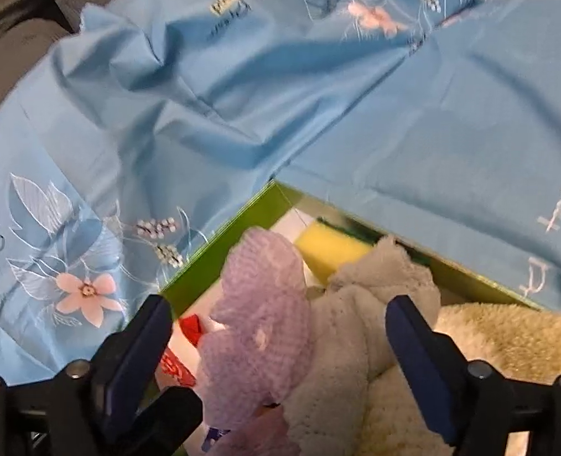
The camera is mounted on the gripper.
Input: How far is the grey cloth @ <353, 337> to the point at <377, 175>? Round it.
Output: 21 cm
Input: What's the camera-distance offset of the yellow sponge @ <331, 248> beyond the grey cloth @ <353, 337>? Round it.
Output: 8 cm
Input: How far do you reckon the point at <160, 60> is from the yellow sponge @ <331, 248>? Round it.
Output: 31 cm
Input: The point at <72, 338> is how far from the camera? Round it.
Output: 37 cm
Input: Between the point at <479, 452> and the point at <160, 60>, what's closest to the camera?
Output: The point at <479, 452>
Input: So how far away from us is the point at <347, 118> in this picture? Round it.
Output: 41 cm
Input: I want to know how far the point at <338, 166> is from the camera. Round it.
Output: 36 cm
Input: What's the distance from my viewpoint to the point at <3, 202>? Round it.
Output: 32 cm
